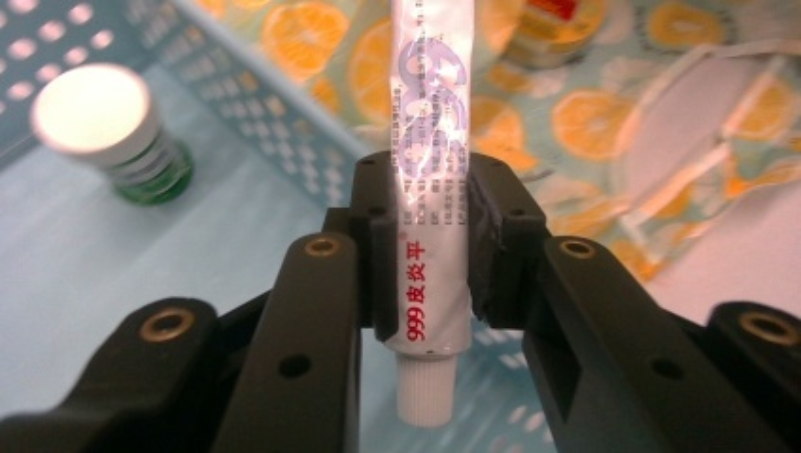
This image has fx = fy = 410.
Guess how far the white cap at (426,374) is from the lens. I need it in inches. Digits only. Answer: 3.5
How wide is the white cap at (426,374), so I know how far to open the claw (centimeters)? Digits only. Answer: 1.2
